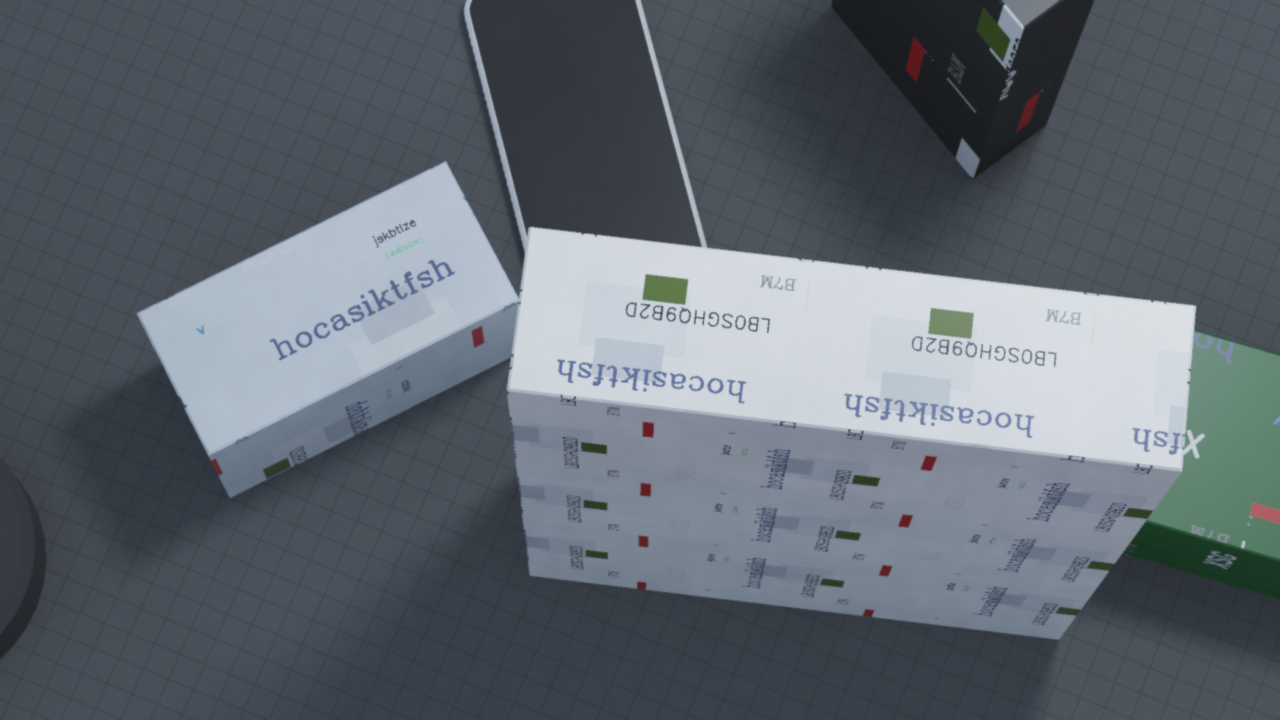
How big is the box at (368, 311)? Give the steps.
True size ≈ 12.9 cm
Opposite edges: (183, 405), (492, 250)
Size in the image = √((492 − 183)² + (405 − 250)²) = 346 px
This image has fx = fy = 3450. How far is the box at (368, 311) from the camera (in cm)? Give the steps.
Distance = focal length × true size ÷ size in the image = 3450 × 12.9 ÷ 346 = 128.6 cm
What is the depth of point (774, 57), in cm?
139.0
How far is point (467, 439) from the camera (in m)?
1.35
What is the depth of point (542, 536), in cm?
125.8
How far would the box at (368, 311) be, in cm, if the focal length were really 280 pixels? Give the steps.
Distance = focal length × true size ÷ size in the image = 280 × 12.9 ÷ 346 = 10.4 cm
